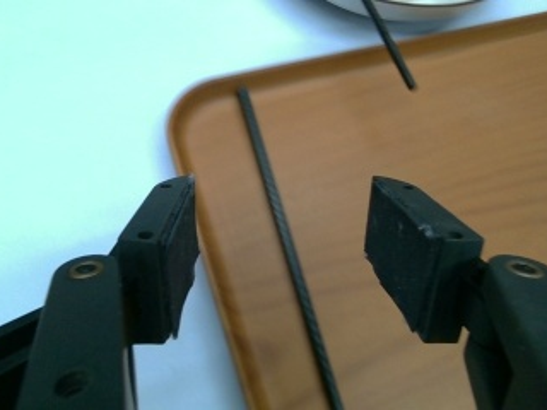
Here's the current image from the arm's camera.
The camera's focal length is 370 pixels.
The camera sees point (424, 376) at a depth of 15.6 cm.
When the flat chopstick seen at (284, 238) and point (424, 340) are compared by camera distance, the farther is the flat chopstick seen at (284, 238).
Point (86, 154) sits 18.5 cm from the camera.
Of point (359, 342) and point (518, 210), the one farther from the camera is point (518, 210).
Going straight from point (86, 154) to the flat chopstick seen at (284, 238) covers 11.0 cm.
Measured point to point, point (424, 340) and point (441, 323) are 0.6 cm apart.
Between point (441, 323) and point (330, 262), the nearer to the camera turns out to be point (441, 323).
